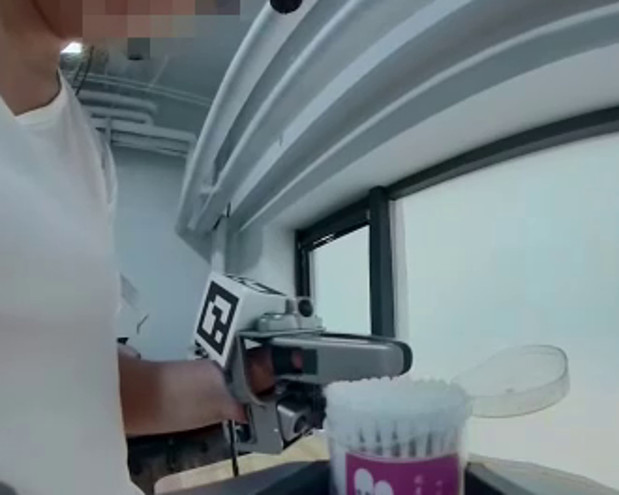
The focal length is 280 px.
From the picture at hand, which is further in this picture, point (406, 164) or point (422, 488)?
point (406, 164)

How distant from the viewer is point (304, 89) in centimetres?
110.3

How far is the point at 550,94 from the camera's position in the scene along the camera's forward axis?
2.092ft

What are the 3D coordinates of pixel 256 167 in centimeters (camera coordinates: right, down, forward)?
(-30.4, -44.7, 169.9)

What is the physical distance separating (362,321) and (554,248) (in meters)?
1.076

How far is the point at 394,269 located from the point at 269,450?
1267 mm

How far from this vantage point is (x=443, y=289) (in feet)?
3.687

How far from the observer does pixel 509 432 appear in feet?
2.353

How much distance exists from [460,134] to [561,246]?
54.0 cm

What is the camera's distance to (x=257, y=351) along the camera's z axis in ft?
0.750

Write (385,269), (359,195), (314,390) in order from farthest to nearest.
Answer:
(359,195) → (385,269) → (314,390)

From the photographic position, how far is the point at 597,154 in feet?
2.110

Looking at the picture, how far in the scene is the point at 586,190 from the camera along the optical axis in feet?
2.178

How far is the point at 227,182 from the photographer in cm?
190.5

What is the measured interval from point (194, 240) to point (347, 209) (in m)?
1.764

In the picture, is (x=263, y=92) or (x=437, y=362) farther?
(x=263, y=92)

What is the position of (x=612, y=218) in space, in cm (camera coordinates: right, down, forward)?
(89.2, -16.5, 57.5)

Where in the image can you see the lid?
(516, 381)
